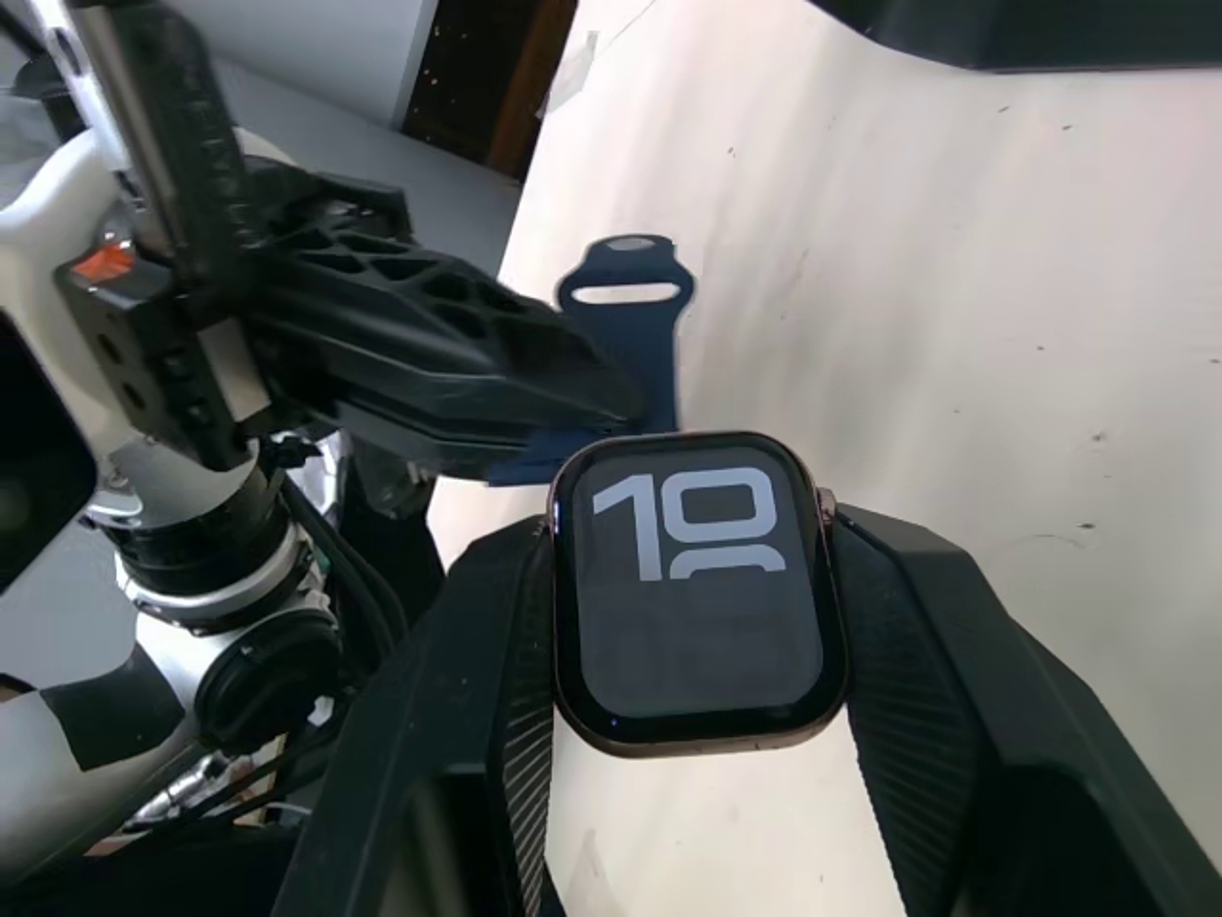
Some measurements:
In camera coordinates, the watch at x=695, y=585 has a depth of 8.8 centimetres.
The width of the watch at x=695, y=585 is 3.3 centimetres.
